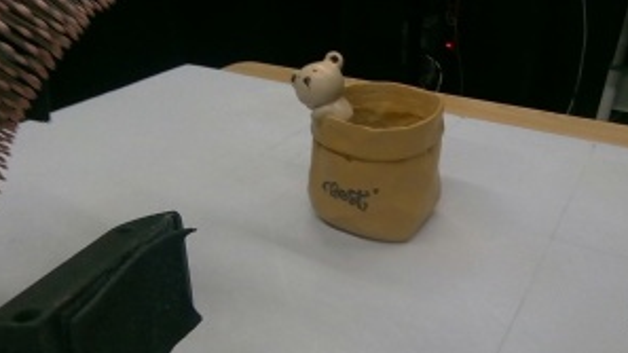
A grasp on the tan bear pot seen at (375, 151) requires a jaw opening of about 7.5 centimeters.
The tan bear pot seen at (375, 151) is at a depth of 24.5 centimeters.
